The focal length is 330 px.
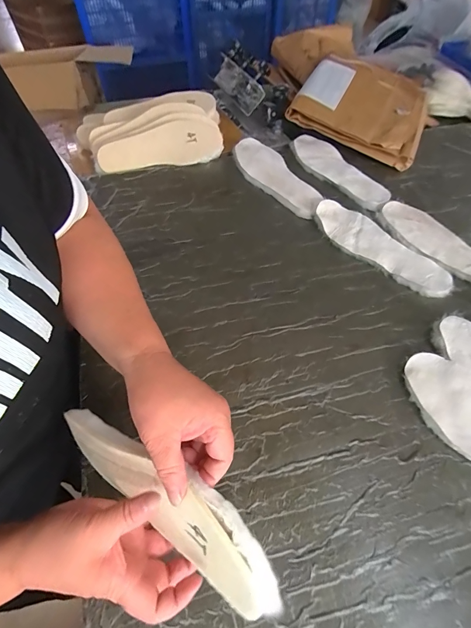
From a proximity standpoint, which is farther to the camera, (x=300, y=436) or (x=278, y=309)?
(x=278, y=309)

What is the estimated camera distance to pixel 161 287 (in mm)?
513

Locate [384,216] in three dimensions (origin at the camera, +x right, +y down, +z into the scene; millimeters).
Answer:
(280, -183, 612)

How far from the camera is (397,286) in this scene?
0.538m

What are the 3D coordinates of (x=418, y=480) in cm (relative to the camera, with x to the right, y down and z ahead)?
(21.0, 19.1, 37.3)

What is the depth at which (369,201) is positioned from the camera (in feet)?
2.083

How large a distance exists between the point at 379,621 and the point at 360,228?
0.536 meters

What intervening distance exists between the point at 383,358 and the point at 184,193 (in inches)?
18.94

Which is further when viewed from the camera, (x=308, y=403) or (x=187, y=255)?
(x=187, y=255)

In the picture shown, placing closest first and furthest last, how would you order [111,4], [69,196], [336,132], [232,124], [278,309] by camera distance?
[69,196] → [278,309] → [336,132] → [232,124] → [111,4]

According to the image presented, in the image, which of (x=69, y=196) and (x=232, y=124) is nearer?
(x=69, y=196)

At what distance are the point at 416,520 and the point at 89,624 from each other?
0.335 m

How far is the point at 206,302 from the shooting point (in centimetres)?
50.7

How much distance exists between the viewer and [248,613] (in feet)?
0.783

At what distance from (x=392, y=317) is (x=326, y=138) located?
46.2cm

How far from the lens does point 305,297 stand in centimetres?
52.2

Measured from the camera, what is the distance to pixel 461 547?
335 mm

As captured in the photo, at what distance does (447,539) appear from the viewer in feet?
1.113

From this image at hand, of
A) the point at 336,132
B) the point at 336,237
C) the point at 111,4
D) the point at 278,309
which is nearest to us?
the point at 278,309

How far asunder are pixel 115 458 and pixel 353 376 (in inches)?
12.25

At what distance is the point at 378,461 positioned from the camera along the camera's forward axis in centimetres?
38.4

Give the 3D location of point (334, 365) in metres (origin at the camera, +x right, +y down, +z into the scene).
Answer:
(0.138, 0.072, 0.456)

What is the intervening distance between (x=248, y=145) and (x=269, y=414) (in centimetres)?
59.5
